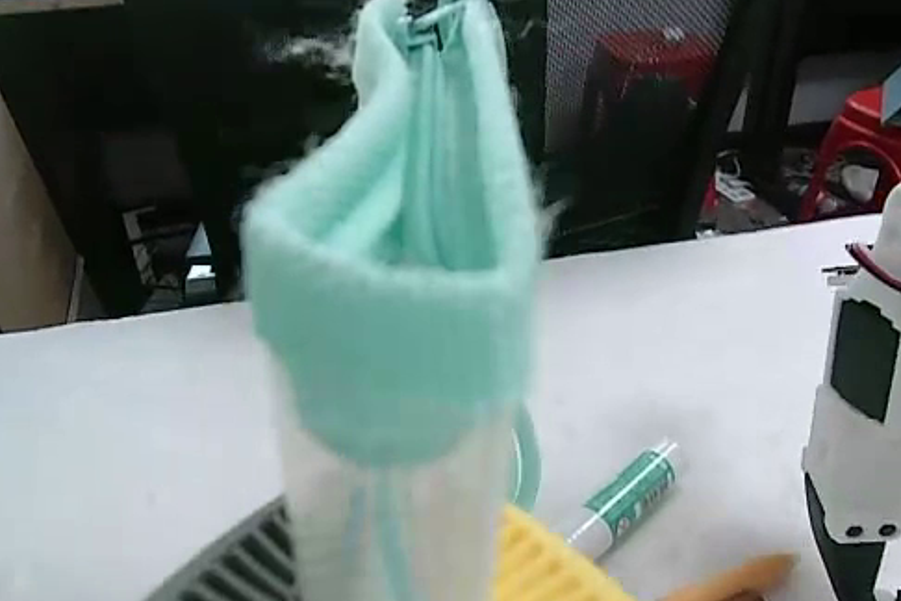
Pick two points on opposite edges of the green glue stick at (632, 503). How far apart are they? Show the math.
Actual size ≈ 2.0 cm
Endpoints: (611, 482), (645, 516)
Apparent size = √((645 - 611)² + (516 - 482)²) = 48 px
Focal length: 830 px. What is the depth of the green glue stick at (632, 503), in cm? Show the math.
Distance = focal length × actual size / apparent size = 830 × 2.0 / 48 = 34.6 cm
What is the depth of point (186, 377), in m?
0.466
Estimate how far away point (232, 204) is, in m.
0.682
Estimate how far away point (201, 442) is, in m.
0.420
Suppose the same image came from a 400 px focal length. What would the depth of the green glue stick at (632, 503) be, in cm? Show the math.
Distance = focal length × actual size / apparent size = 400 × 2.0 / 48 = 16.7 cm
